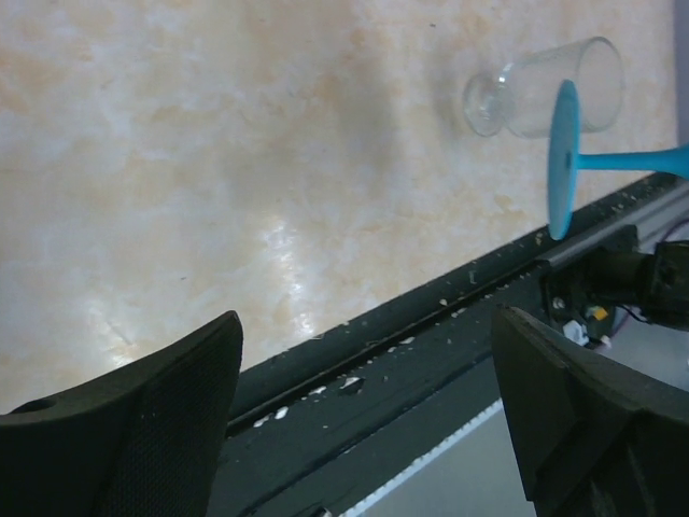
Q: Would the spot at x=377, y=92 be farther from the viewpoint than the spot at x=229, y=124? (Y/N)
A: Y.
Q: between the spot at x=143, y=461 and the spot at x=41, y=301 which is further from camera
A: spot at x=41, y=301
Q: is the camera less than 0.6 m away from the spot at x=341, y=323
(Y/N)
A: Y.
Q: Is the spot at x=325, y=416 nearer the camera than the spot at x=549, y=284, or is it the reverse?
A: spot at x=325, y=416
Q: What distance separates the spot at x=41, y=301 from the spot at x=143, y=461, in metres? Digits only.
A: 0.227
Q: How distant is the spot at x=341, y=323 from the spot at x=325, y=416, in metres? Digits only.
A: 0.075
